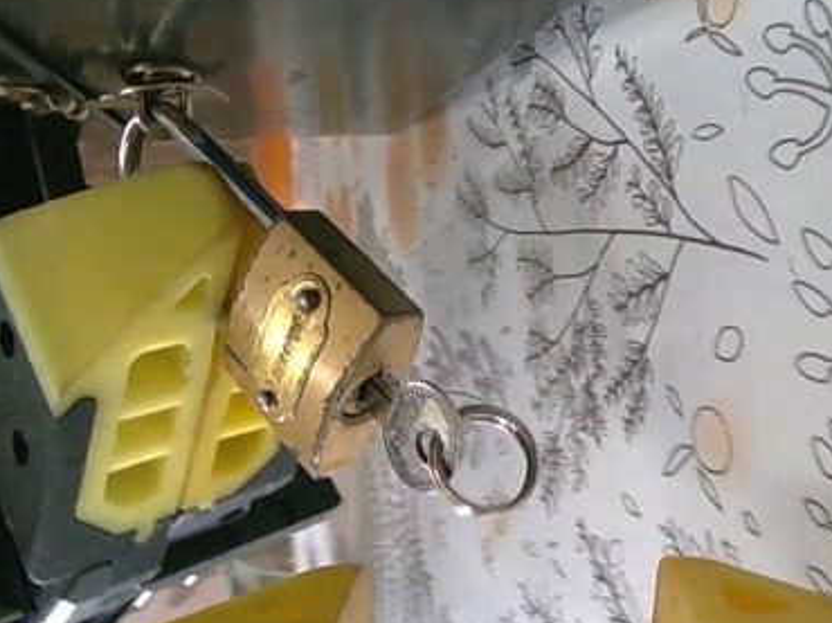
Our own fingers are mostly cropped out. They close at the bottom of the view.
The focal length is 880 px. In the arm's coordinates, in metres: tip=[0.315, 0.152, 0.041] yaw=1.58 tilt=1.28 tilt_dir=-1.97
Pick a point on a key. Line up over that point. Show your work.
Key: at (428, 441)
Where the gripper would land: (766, 565)
Offset right in the picture ≈ -0.027 m
Offset up in the picture ≈ 0.011 m
Picture right, in the arm's axes = (cos(yaw), sin(yaw)) = (cos(1.58), sin(1.58)) = (-0.009, 1.000)
Picture up, in the arm's axes = (-sin(yaw), cos(yaw)) = (-1.000, -0.009)
Move = offset right · picture right + offset up · picture up = -0.027 · (-0.009, 1.000) + 0.011 · (-1.000, -0.009) = (-0.011, -0.027) m
Target = tip + move = (0.315, 0.152) + (-0.011, -0.027) = (0.304, 0.125) m
Distance to move = √((-0.011)² + (-0.027)²) = 0.029 m
Lined up before moving (within 0.02 m)? 0.029 ≥ 0.02, so no
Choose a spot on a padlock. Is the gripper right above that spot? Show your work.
Padlock: at (311, 342)
Where the gripper would land: (766, 565)
Offset right in the picture ≈ -0.035 m
Offset up in the picture ≈ 0.024 m
Picture right, in the arm's axes = (cos(yaw), sin(yaw)) = (cos(1.58), sin(1.58)) = (-0.009, 1.000)
Picture up, in the arm's axes = (-sin(yaw), cos(yaw)) = (-1.000, -0.009)
Move = offset right · picture right + offset up · picture up = -0.035 · (-0.009, 1.000) + 0.024 · (-1.000, -0.009) = (-0.024, -0.035) m
Target = tip + move = (0.315, 0.152) + (-0.024, -0.035) = (0.291, 0.117) m
Distance to move = √((-0.024)² + (-0.035)²) = 0.042 m
Lined up (within 0.02 m)? 0.042 ≥ 0.02, so no
